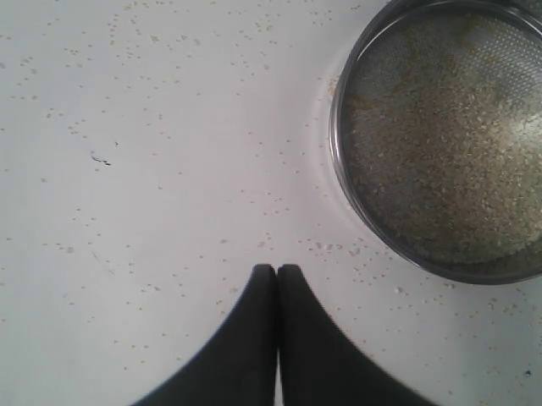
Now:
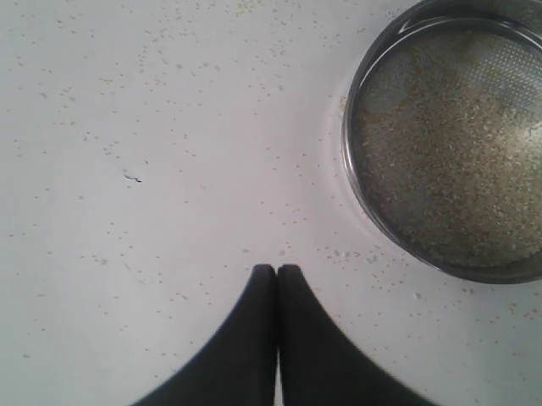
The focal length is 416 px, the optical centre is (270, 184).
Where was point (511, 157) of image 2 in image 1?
[504, 151]
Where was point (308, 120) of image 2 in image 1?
[294, 104]
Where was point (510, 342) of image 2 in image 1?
[488, 338]
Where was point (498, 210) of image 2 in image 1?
[486, 205]
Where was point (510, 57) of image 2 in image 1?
[510, 44]
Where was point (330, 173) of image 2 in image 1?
[316, 162]
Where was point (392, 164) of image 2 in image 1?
[381, 154]
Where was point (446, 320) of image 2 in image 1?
[427, 315]
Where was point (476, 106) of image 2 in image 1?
[471, 96]
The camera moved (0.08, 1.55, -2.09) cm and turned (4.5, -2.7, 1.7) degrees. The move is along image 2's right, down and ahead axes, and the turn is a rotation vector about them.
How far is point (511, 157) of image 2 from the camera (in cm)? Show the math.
Match in image 1: (504, 151)
Lens distortion: small
Without the rotation = (504, 151) rotated by (-4.5, 2.7, -1.7) degrees = (529, 176)
Disparity in y = 176 - 157 = 19 px
Pixels from centre = 176 - 184 = -8 px
Depth = (focal length * move down - pixels from centre * move ahead) / disparity = (416 * 1.55 - (-8) * (-2.09)) / 19 = (644.8 - 16.72) / 19 = 628.08 / 19 = 33.1 cm
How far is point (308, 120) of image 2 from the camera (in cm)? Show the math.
Match in image 1: (294, 104)
Lens distortion: small
Without the rotation = (294, 104) rotated by (-4.5, 2.7, -1.7) degrees = (311, 136)
Disparity in y = 136 - 120 = 16 px
Pixels from centre = 136 - 184 = -48 px
Depth = (focal length * move down - pixels from centre * move ahead) / disparity = (416 * 1.55 - (-48) * (-2.09)) / 16 = (644.8 - 100.32) / 16 = 544.48 / 16 = 34.0 cm
